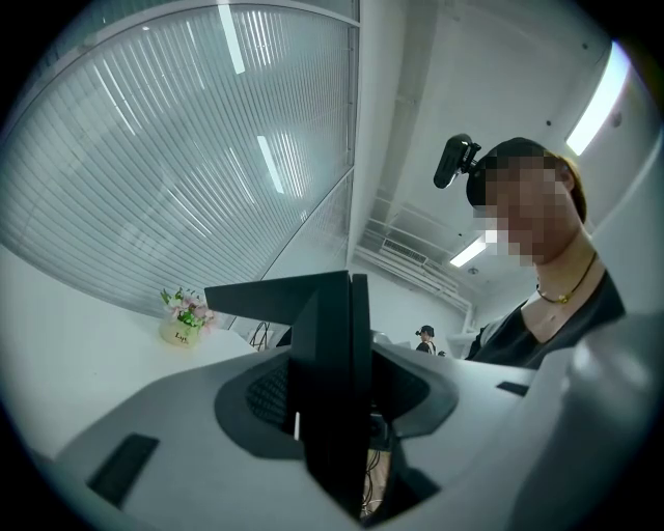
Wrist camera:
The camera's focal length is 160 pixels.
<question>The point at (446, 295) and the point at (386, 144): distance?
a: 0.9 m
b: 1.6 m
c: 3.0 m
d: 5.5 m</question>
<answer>c: 3.0 m</answer>
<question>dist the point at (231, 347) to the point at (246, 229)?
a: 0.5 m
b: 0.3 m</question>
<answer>a: 0.5 m</answer>
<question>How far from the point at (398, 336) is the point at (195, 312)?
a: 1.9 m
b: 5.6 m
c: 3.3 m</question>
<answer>c: 3.3 m</answer>
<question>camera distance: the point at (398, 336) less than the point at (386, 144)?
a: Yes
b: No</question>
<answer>b: No</answer>
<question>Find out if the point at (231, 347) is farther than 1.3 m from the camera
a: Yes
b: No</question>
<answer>b: No</answer>
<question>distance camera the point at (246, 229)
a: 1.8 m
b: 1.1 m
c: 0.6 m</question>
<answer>c: 0.6 m</answer>
